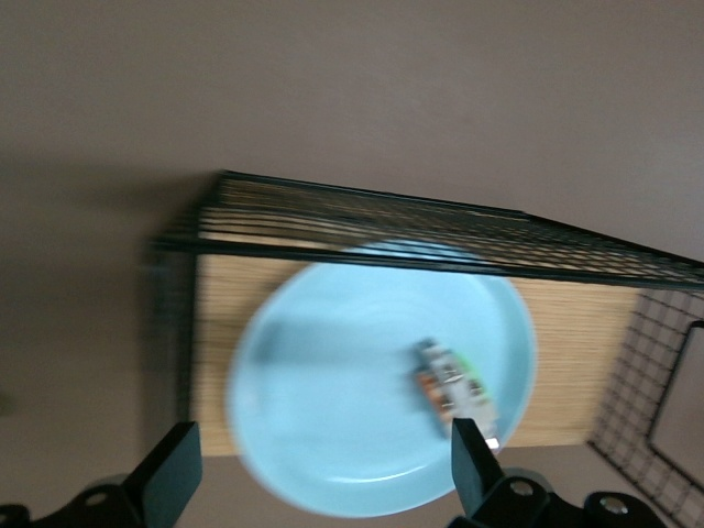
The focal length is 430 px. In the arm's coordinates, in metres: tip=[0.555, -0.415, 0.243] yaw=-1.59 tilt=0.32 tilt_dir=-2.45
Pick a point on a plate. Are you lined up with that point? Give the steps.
Plate: at (329, 396)
Spot straight below the gripper: (304, 328)
Offset right in the picture ≈ 0.013 m
Offset up in the picture ≈ -0.051 m
Picture right, in the arm's axes = (cos(yaw), sin(yaw)) = (cos(-1.59), sin(-1.59)) = (-0.019, -1.000)
Picture up, in the arm's axes = (-sin(yaw), cos(yaw)) = (1.000, -0.019)
Move = offset right × picture right + offset up × picture up = 0.013 × (-0.019, -1.000) + (-0.051) × (1.000, -0.019) = (-0.051, -0.012) m
Goal = tip + move = (0.555, -0.415) + (-0.051, -0.012) = (0.504, -0.427) m
Distance to move = √((-0.051)² + (-0.012)²) = 0.052 m
Lined up (within 0.02 m)? 0.052 ≥ 0.02, so no
